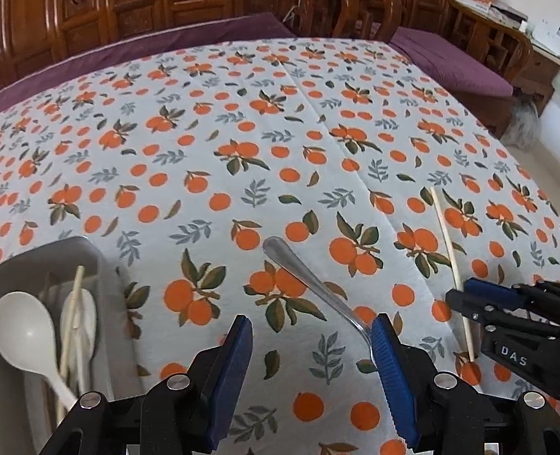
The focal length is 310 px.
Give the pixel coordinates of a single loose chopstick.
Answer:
[453, 260]

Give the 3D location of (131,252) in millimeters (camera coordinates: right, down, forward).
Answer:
(-132, 20, 253)

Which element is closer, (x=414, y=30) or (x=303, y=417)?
(x=303, y=417)

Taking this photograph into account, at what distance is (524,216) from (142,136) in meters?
0.497

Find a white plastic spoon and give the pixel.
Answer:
[24,330]

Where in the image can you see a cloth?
(223,164)

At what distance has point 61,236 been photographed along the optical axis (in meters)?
0.258

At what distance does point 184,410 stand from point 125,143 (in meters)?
0.354

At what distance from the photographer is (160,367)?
0.196 meters

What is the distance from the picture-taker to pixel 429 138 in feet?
1.250

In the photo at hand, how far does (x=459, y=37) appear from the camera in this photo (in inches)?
42.59

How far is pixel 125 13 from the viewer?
853mm

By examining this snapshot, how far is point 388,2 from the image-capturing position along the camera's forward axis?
616 mm

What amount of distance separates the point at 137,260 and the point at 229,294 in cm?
8.9

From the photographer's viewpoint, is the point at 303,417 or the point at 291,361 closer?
the point at 303,417

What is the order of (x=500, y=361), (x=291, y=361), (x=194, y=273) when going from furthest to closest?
(x=194, y=273)
(x=291, y=361)
(x=500, y=361)

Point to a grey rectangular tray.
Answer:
[7,274]

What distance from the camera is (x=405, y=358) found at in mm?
87

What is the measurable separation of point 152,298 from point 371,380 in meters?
0.178

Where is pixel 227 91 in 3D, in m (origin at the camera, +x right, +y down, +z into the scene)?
(-0.080, -0.198, 0.418)

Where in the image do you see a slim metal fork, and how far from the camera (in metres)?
(315, 287), 0.240 metres

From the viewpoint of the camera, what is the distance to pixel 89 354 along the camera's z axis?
18.8 centimetres
